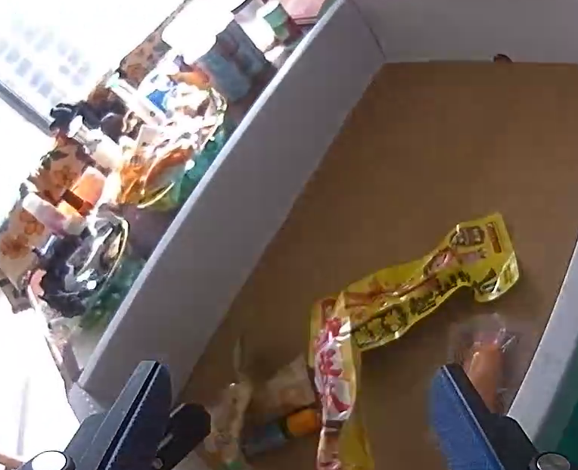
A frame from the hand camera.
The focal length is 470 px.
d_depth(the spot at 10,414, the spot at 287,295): 1.23 m.
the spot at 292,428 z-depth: 0.31 m.
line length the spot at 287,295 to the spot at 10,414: 1.84 m.
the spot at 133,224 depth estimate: 0.70 m.
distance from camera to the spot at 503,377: 0.25 m.
